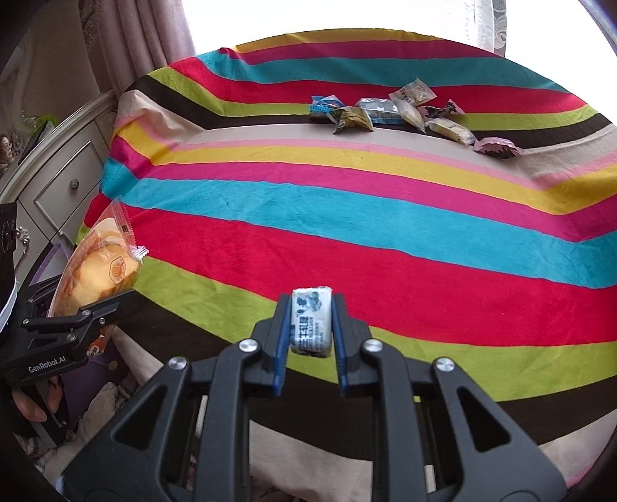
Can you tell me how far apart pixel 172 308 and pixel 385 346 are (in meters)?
0.182

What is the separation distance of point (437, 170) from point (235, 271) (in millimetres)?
258

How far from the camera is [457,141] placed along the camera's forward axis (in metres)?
0.299

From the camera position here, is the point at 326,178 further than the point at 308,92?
No

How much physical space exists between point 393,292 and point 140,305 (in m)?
0.185

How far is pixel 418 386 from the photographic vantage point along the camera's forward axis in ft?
0.204

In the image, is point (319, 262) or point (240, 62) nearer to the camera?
point (319, 262)

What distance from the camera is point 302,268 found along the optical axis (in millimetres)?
190

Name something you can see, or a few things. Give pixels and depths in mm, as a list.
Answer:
- small white wrapped candy (312,323): 106 mm
- broad striped cloth (346,239): 203 mm

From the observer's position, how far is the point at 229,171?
0.303 m

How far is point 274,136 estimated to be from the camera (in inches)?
14.04

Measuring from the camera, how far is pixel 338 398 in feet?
0.410

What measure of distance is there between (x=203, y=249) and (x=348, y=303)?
148mm

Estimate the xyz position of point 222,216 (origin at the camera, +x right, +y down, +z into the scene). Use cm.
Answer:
(-9.6, -2.6, 24.3)

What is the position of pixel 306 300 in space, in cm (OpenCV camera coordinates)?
(-0.2, 2.9, 11.3)

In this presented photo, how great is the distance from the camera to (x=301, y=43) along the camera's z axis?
0.397 meters

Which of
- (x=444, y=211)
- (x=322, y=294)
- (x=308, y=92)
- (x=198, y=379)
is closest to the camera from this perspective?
(x=198, y=379)

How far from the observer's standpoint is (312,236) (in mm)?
210
